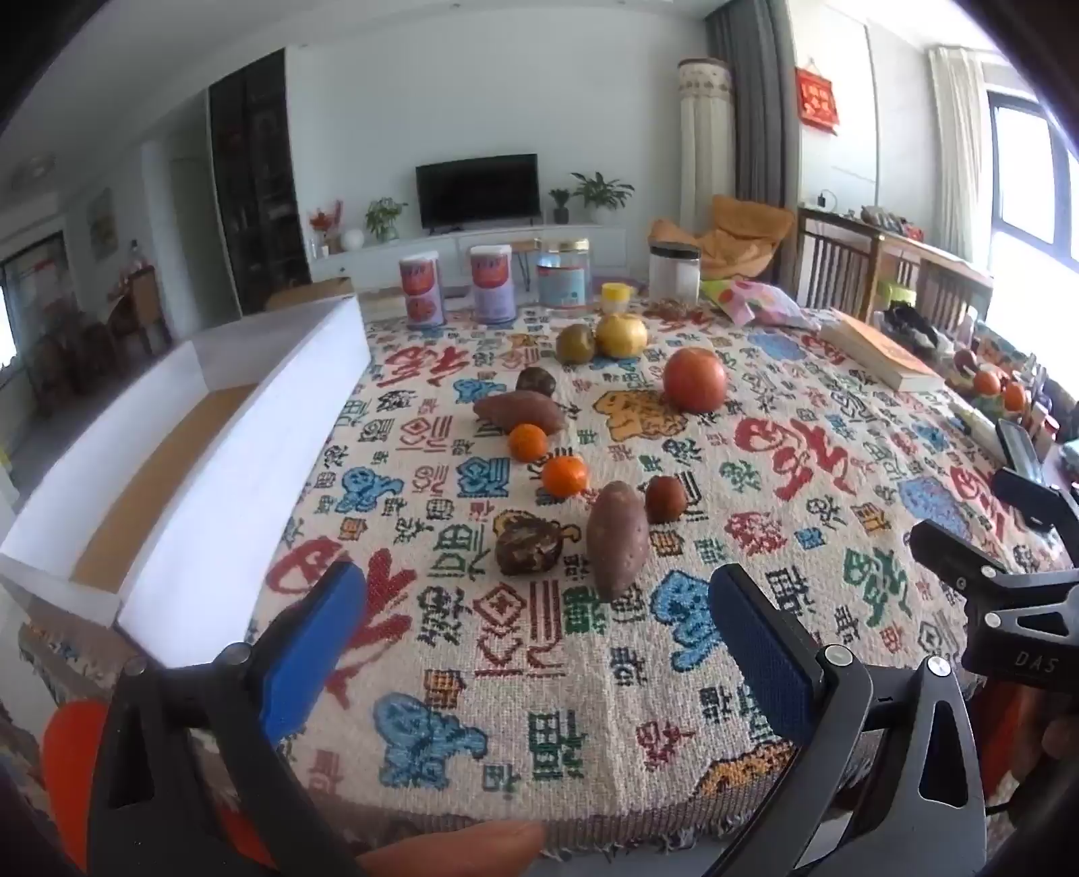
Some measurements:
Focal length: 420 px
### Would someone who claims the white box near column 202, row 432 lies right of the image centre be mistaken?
yes

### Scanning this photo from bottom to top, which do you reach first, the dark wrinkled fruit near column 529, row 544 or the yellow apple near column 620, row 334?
the dark wrinkled fruit

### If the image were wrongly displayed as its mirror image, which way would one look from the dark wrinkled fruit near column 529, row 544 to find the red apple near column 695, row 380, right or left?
left

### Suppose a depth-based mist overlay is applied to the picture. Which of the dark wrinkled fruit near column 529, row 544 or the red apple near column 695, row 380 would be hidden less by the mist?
the dark wrinkled fruit

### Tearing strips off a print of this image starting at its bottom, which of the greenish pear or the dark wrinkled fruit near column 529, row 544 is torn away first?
the dark wrinkled fruit

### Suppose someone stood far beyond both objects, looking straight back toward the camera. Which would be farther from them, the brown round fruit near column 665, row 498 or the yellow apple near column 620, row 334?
the brown round fruit

